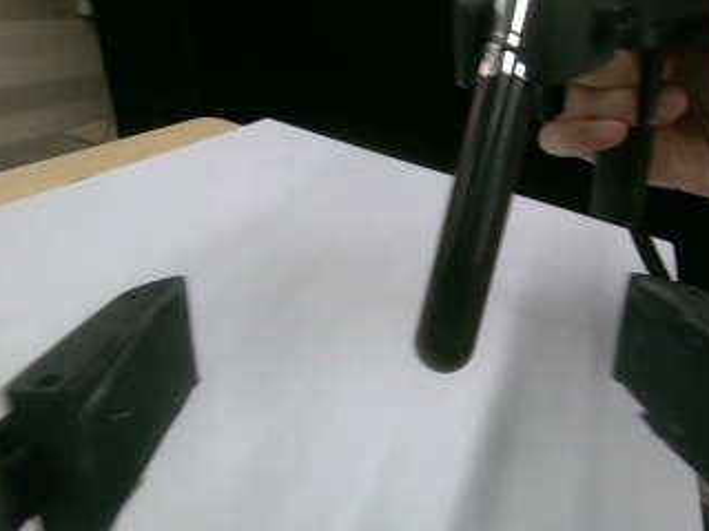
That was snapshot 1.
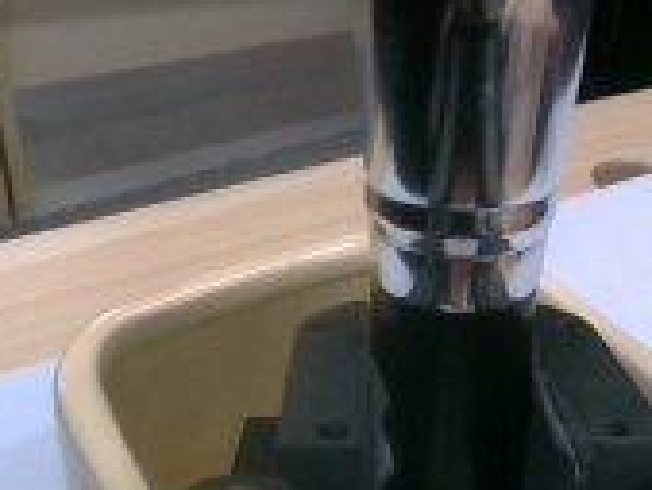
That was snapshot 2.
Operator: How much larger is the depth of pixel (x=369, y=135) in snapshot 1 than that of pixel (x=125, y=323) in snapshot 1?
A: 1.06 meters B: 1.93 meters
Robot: A: 1.06 meters
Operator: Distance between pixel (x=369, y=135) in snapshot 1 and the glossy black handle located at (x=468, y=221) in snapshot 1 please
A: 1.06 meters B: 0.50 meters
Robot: A: 1.06 meters
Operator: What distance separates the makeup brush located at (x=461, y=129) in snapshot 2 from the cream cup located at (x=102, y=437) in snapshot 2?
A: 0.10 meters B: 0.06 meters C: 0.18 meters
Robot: B: 0.06 meters
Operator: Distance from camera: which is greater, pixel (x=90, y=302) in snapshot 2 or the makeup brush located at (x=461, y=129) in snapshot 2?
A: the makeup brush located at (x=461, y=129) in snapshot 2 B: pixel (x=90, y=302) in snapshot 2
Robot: B: pixel (x=90, y=302) in snapshot 2
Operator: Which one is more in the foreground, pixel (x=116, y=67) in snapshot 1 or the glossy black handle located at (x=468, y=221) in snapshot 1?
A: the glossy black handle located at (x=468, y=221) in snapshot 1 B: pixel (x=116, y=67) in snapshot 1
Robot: A: the glossy black handle located at (x=468, y=221) in snapshot 1
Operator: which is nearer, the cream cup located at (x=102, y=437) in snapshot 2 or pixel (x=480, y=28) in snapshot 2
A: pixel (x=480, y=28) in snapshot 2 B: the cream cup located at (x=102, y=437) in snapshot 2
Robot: A: pixel (x=480, y=28) in snapshot 2
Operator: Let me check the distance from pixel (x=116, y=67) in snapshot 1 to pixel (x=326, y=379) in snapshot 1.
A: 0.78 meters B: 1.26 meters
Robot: B: 1.26 meters
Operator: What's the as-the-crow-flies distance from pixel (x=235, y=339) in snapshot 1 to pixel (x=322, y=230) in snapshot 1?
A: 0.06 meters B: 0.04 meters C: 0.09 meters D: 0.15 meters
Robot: D: 0.15 meters
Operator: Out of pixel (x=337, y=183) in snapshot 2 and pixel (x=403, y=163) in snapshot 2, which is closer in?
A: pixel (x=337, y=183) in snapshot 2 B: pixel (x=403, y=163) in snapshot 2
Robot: B: pixel (x=403, y=163) in snapshot 2
